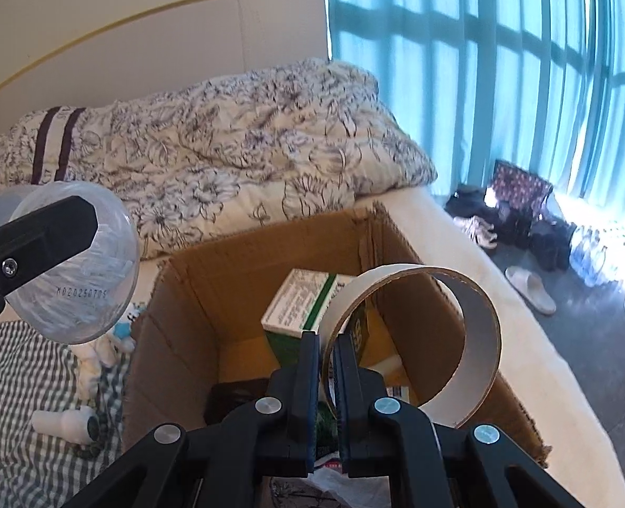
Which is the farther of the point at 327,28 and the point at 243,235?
the point at 327,28

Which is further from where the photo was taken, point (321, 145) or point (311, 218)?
point (321, 145)

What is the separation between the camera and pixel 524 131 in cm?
147.2

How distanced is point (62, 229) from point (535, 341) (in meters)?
0.449

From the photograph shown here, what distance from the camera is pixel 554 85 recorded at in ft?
4.116

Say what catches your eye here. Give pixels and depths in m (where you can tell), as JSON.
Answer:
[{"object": "green-and-white checked sheet", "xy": [35, 378]}, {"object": "small white bottle", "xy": [67, 423], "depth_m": 0.253}, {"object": "open brown cardboard box", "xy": [198, 284], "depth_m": 0.329}, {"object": "white cardboard tape ring", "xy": [472, 357]}, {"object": "green-and-white carton", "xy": [303, 310], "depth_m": 0.293}]

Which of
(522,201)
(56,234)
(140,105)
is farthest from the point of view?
(522,201)

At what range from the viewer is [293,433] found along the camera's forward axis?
0.070m

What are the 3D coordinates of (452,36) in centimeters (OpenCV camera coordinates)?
(61.6, -98.1, 111.4)

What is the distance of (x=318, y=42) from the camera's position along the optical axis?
3.497ft

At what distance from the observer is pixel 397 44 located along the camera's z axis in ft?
3.786

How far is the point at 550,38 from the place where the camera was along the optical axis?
108.0 centimetres

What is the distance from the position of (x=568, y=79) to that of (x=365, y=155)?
173.2 cm

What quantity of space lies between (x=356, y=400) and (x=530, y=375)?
0.334 meters

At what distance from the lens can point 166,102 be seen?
0.792 m

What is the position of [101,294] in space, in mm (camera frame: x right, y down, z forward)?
(-79, 15, 103)

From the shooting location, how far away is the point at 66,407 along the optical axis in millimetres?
312

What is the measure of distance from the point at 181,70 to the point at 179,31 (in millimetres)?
164
